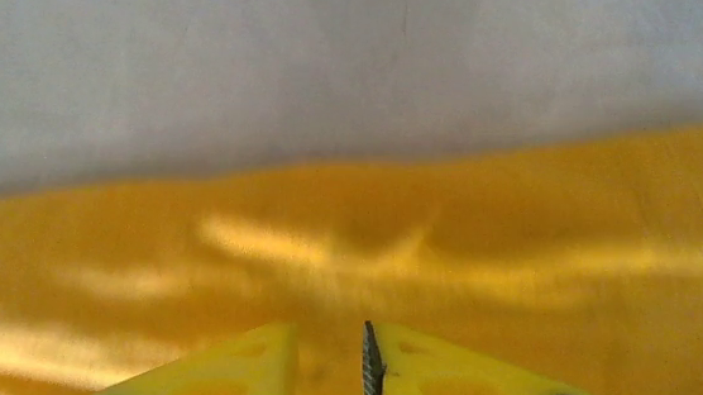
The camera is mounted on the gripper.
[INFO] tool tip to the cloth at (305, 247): 19mm
